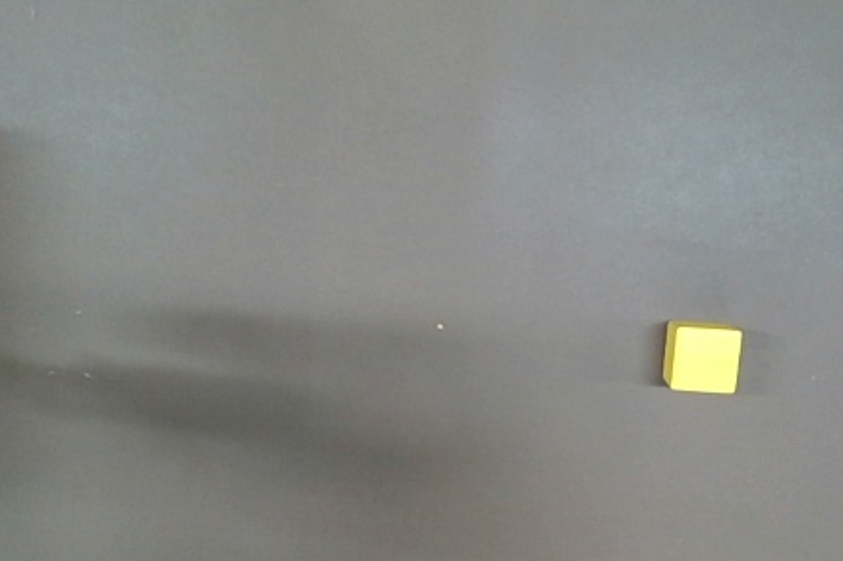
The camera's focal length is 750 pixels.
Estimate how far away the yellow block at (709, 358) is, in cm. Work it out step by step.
Physical span ≈ 5.6 cm
Edge pixels: (666, 354), (740, 361)
Span in the image = √((740 - 666)² + (361 - 354)²) = 74 px
Depth = focal length × physical span / span in the image = 750 × 5.6 / 74 = 56.8 cm
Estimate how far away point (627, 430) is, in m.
0.636
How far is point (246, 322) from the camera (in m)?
0.633
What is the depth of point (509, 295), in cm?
61.7
